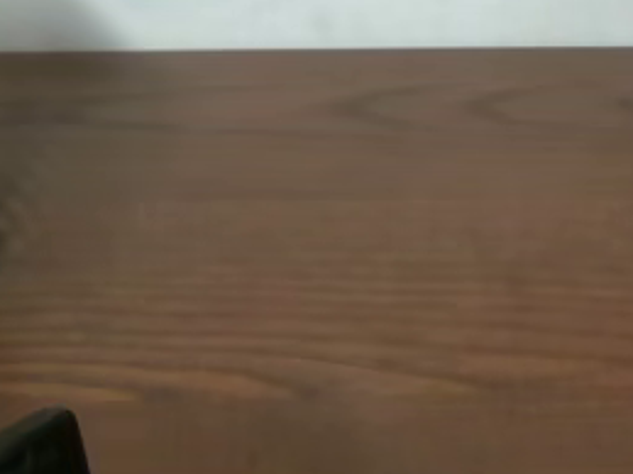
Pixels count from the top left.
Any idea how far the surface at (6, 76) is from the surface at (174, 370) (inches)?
Around 13.7 in.
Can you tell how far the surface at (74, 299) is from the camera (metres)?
0.395 m, roughly.
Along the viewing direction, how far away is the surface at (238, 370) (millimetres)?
I'd estimate 346 mm.
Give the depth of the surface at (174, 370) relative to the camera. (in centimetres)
The camera is 35.1 cm from the surface at (174, 370).
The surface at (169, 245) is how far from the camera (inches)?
The surface at (169, 245) sits about 16.6 in away.
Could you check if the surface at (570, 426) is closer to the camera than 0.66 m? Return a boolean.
True
